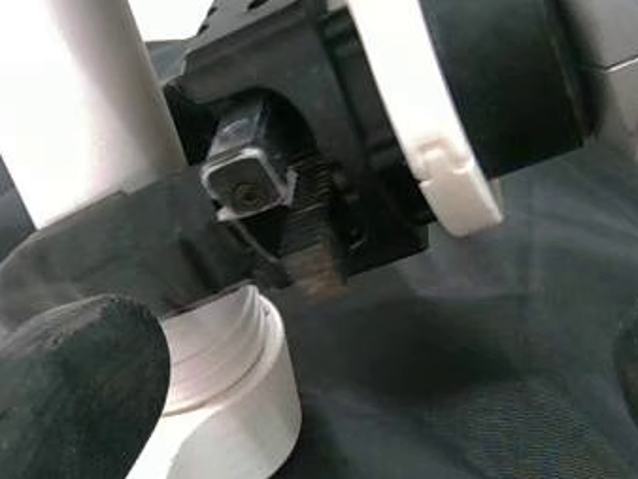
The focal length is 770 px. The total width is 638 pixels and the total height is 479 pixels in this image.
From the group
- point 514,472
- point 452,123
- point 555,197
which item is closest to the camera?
point 452,123

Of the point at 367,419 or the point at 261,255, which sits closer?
the point at 261,255

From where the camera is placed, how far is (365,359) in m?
0.256

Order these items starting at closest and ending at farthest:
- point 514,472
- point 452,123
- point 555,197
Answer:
point 452,123 < point 514,472 < point 555,197

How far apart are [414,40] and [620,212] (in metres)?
0.199

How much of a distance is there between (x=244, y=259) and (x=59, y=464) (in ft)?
0.274

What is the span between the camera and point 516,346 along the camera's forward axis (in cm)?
24.5

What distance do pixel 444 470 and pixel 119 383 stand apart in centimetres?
14.7

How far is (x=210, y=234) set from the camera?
14.8 cm

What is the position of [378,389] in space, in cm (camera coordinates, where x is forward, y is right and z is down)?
(24.4, 1.9, 4.8)

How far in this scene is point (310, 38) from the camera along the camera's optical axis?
13.0cm

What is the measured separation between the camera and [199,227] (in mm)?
148

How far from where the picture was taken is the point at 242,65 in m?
0.138

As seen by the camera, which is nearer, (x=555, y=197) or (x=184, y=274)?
(x=184, y=274)

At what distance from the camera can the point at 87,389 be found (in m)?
0.078

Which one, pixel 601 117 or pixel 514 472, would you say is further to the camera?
pixel 514 472

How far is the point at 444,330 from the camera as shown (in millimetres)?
259

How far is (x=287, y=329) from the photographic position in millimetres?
277

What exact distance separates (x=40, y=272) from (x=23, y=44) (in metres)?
0.048

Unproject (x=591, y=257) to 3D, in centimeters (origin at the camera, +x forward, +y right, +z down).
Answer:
(27.5, 9.7, 0.7)

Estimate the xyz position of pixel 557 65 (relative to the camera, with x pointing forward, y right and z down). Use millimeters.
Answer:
(126, 39, -28)

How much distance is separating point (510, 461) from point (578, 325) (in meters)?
0.060

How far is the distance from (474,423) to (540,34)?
0.131 metres
